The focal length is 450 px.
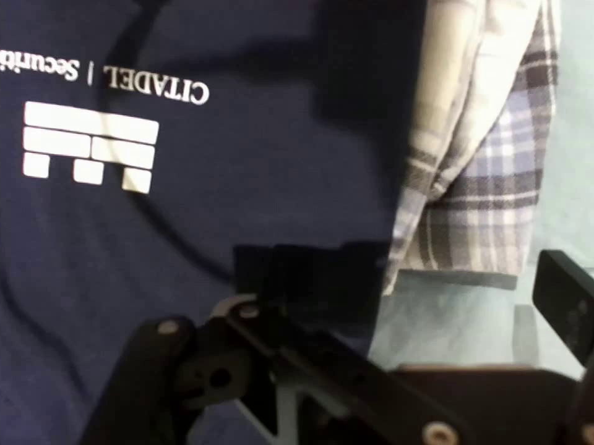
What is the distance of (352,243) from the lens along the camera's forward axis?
6.46 inches

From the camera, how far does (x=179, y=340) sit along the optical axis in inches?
4.14

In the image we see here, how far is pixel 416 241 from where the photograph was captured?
198 mm

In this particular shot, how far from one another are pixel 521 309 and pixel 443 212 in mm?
60

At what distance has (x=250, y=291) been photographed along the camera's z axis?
0.17m

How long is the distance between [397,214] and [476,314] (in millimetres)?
74

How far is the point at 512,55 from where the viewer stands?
169 millimetres

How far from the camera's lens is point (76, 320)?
0.19 m

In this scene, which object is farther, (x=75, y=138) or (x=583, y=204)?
(x=583, y=204)

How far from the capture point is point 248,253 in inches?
6.73

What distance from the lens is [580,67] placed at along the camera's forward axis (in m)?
0.19

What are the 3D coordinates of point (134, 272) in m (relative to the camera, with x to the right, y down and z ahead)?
(-0.062, 0.019, 0.179)

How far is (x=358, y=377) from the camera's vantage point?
85 millimetres

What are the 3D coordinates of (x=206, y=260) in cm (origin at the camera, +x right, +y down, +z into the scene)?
(-3.4, 1.4, 17.4)

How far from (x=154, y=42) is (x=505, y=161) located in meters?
0.14

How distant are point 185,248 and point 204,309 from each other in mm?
25

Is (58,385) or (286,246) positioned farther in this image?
(58,385)

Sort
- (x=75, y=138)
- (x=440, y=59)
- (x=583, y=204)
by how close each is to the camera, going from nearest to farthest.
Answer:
(x=440, y=59) < (x=75, y=138) < (x=583, y=204)

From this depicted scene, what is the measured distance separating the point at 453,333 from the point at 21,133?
193 mm

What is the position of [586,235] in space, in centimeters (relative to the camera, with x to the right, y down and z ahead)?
(13.0, 0.6, 19.6)

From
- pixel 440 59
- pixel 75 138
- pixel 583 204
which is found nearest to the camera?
pixel 440 59

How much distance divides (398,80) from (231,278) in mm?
94

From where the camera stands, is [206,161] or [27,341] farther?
[27,341]
